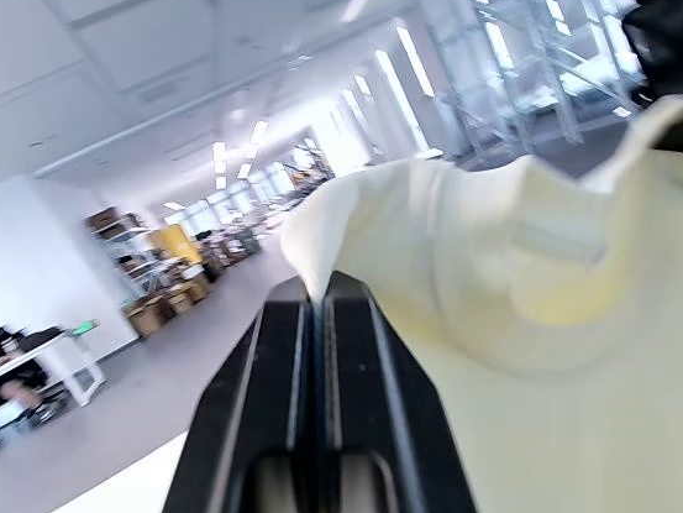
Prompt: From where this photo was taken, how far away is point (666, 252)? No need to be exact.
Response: Roughly 174 mm from the viewpoint.

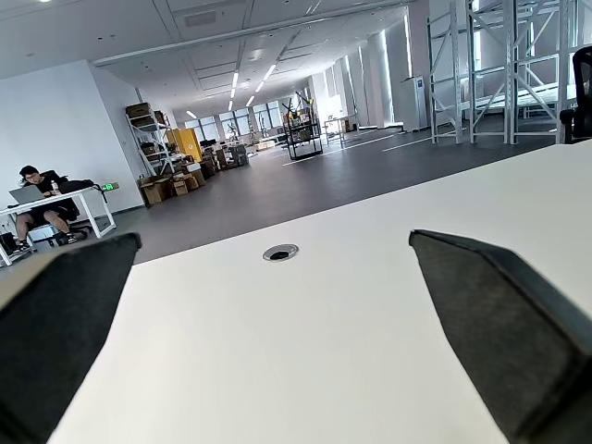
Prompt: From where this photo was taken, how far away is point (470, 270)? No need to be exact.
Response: Roughly 66 mm from the viewpoint.

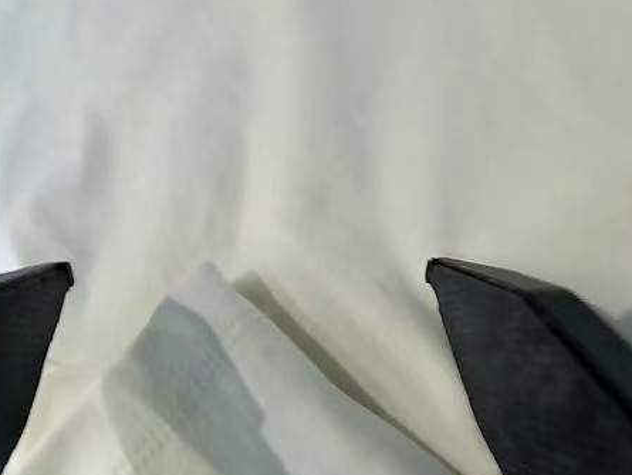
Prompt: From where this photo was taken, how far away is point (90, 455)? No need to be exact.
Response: Roughly 104 mm from the viewpoint.

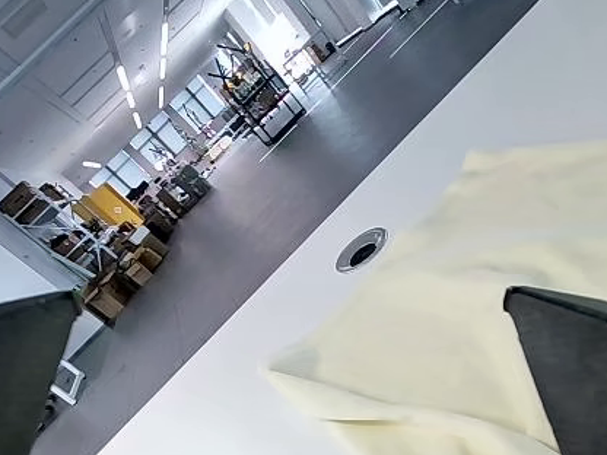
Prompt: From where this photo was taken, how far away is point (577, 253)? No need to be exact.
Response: Roughly 268 mm from the viewpoint.

